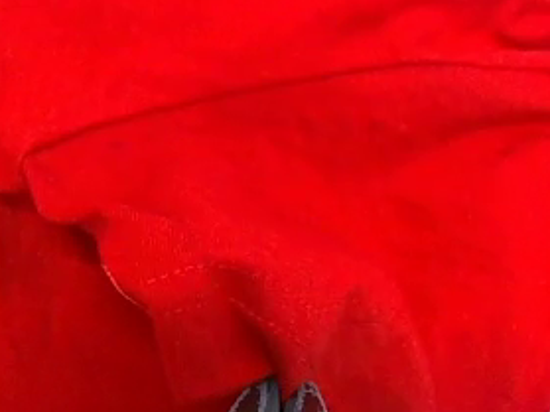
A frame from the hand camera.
**Where in the image can you see the red cloth? (Use "null" if it's out of view.)**
column 342, row 162

**Camera-to-spot at pixel column 529, row 308 range?**
about 22.4 cm

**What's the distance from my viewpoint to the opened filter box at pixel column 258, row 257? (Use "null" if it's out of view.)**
null

